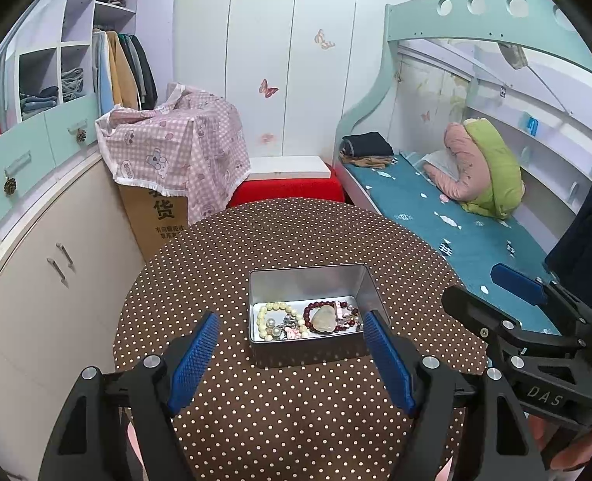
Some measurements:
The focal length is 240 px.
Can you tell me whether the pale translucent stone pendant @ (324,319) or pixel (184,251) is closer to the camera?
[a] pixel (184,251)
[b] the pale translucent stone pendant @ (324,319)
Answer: b
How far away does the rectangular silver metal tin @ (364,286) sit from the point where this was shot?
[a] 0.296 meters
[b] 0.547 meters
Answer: a
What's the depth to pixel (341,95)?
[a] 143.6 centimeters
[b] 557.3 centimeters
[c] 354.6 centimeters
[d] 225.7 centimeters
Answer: a
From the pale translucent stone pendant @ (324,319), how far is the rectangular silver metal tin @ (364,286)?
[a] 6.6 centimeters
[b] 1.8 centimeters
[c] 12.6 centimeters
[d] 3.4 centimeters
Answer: a
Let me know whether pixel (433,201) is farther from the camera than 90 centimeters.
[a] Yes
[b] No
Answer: a
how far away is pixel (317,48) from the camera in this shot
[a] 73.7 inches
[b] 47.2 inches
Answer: b
